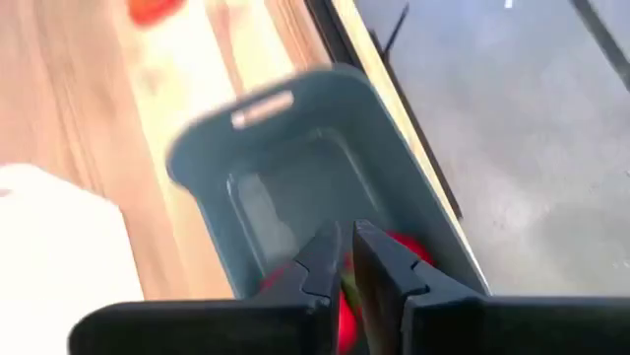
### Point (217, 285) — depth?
Point (217, 285) sits about 256 millimetres away.

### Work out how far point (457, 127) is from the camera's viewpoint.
1257 millimetres or so.

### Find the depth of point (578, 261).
Point (578, 261) sits about 1151 millimetres away.

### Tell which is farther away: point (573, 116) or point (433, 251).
Point (573, 116) is farther.

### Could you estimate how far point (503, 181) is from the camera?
Estimated at 1212 millimetres.

